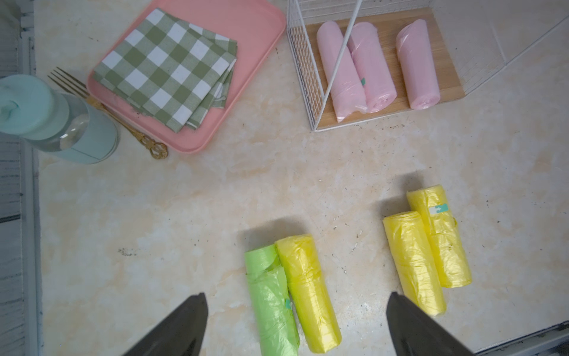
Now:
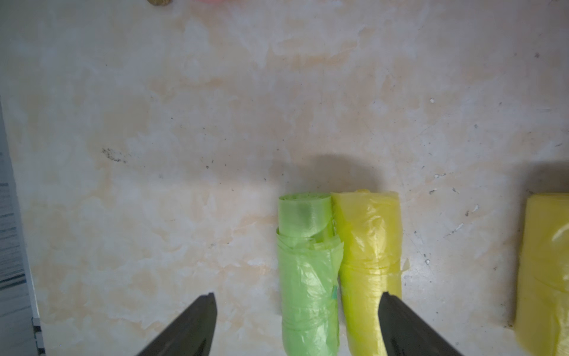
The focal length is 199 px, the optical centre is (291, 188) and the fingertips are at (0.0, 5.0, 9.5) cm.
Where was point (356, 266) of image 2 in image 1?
[295, 281]
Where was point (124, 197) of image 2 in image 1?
[134, 280]
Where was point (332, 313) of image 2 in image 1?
[289, 318]
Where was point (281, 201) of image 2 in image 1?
[245, 253]
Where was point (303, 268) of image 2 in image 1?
[264, 291]
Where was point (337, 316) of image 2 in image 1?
[294, 321]
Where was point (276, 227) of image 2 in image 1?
[245, 273]
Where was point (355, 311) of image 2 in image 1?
[303, 313]
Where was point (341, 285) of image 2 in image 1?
[292, 299]
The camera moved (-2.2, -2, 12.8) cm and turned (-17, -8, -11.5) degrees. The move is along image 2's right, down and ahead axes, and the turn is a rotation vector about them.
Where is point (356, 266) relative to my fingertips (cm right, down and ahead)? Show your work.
Match in image 1: (295, 281)
Lens distortion: small
Without the rotation = (295, 281) rotated by (17, 8, 11.5) degrees = (310, 218)
Shift in y = 218 - 266 = -48 px
Pixels from centre = 218 - 188 = 30 px
Depth = (focal length * move down - pixels from centre * move ahead) / shift = (199 * (-2) - 30 * 12.8) / (-48) = (-398 - 384) / (-48) = -782 / (-48) = 16.3 cm
Right of the camera: about 5.3 cm
Down from the camera: about 5.9 cm
Offset = (right, down, depth) - fingertips = (5.3, 5.9, 16.3) - (0.0, 5.0, 9.5) = (5.3, 0.9, 6.8) cm
Between the fingers? no
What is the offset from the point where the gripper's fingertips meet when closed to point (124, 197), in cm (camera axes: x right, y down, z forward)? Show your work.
Match in image 1: (134, 280)
Lens distortion: small
Without the rotation = (134, 280) rotated by (17, 8, 11.5) degrees = (175, 186)
Shift in x = 175 - 124 = 51 px
Pixels from centre = 175 - 291 = -116 px
Depth = (focal length * move right - pixels from centre * move ahead) / shift = (199 * (-2.2) - (-116) * 12.8) / 51 = (-437.8 - (-1484.8)) / 51 = 1047 / 51 = 20.5 cm
Right of the camera = (x - centre x) * depth / focal length = (124 - 291) * 20.5 / 199 = -17.2 cm
Down from the camera = (y - centre y) * depth / focal length = (197 - 188) * 20.5 / 199 = 0.9 cm
Offset = (right, down, depth) - fingertips = (-17.2, 0.9, 20.5) - (0.0, 5.0, 9.5) = (-17.2, -4.1, 11.0) cm
Between the fingers? no
